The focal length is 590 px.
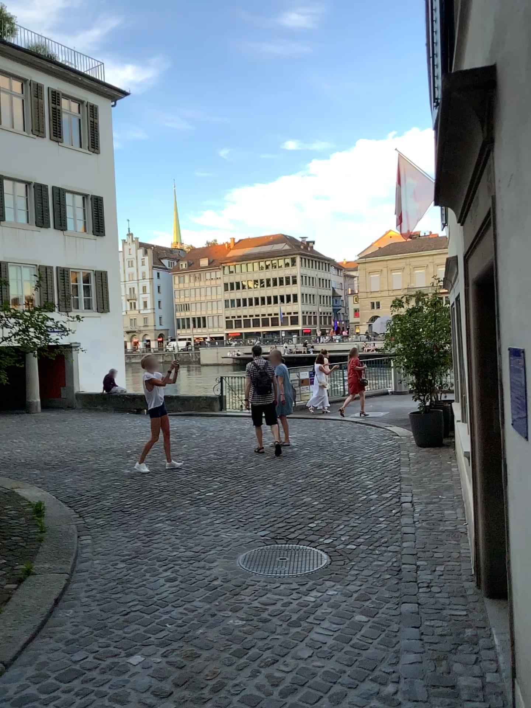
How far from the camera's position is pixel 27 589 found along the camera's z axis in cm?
381

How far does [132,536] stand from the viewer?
16.3 ft

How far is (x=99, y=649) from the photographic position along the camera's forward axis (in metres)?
3.15

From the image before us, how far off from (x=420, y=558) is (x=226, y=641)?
1.80 m

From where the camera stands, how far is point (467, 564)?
4.25 metres

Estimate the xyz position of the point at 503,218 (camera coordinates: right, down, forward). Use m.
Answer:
(0.83, -0.44, 2.05)

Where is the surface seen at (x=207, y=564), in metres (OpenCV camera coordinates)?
(-0.42, 1.62, 4.38)

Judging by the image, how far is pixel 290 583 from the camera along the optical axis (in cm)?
400

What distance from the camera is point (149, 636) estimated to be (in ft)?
10.8

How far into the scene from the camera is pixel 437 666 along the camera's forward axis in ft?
9.70

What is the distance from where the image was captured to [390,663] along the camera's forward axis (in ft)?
9.84

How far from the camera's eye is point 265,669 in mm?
2965

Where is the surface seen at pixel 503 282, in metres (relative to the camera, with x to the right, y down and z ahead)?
(0.84, -0.22, 2.07)

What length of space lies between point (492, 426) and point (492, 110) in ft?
6.76
